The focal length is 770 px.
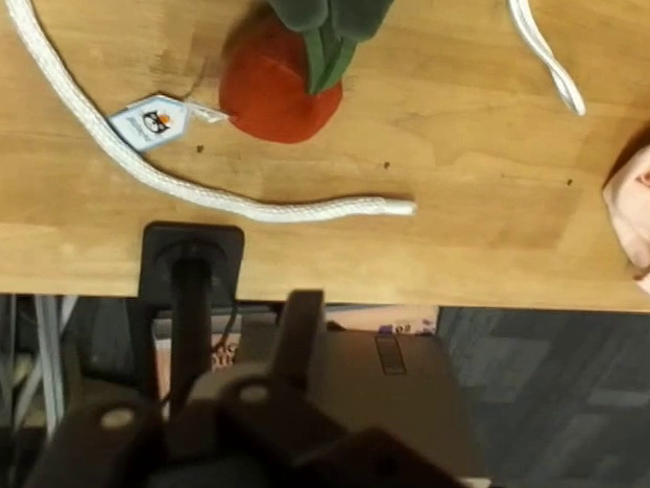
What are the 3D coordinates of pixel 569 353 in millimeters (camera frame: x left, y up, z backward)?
(-709, -318, -2185)

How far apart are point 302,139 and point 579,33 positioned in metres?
0.21

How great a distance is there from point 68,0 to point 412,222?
30.4 centimetres

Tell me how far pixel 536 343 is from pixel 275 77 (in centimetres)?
182.8

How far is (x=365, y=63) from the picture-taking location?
0.52 metres

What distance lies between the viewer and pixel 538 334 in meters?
2.11

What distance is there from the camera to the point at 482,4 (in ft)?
1.65

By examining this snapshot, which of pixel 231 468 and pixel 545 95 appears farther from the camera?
pixel 545 95

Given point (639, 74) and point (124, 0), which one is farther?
point (639, 74)

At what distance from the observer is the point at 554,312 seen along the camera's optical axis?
2.06 meters

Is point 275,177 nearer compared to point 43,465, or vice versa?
point 43,465

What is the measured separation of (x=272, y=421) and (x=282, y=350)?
22 millimetres

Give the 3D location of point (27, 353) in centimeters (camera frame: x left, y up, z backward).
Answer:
(65.5, -24.1, -177.2)

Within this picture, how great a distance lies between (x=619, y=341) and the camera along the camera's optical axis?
2179mm

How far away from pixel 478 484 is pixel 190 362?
0.65 meters

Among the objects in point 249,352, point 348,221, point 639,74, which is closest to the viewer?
point 639,74

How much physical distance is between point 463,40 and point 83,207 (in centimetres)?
30.0

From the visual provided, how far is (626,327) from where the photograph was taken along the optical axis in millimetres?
2138

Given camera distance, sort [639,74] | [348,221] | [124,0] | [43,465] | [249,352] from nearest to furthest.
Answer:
[43,465] < [124,0] < [639,74] < [348,221] < [249,352]

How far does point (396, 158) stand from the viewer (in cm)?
58.0

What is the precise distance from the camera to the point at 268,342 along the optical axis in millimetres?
1178

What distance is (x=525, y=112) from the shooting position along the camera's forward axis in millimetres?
566

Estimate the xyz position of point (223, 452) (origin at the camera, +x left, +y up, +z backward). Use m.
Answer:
(0.014, -0.030, -0.114)
